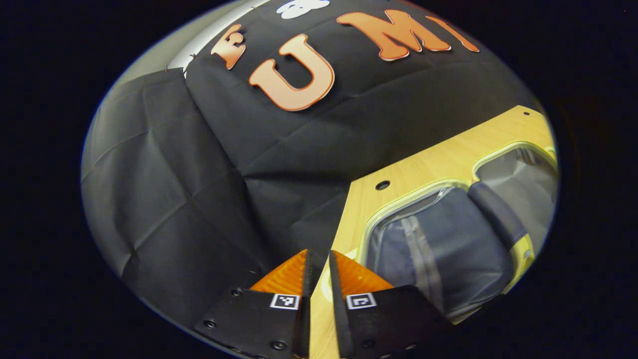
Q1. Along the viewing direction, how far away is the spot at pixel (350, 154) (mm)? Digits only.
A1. 597

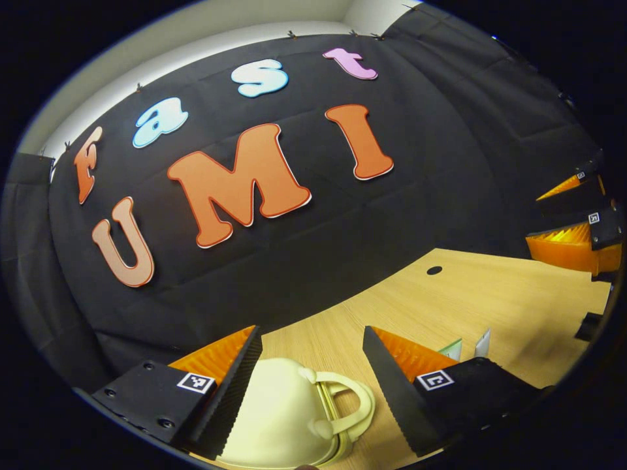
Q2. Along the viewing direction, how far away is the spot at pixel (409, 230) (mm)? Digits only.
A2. 706

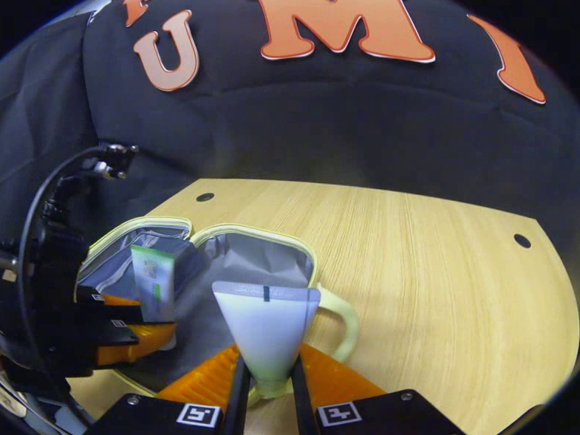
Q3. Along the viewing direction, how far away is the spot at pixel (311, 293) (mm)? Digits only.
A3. 89

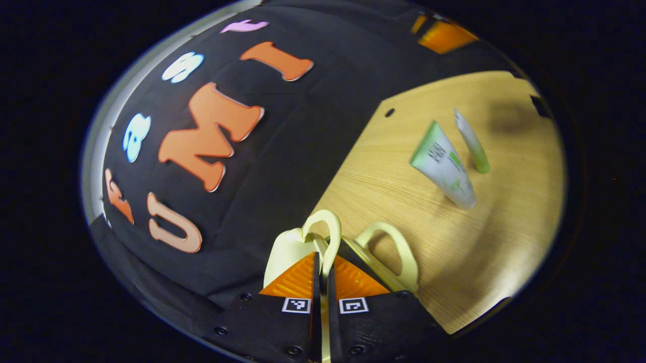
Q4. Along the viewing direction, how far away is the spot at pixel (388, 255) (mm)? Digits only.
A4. 238

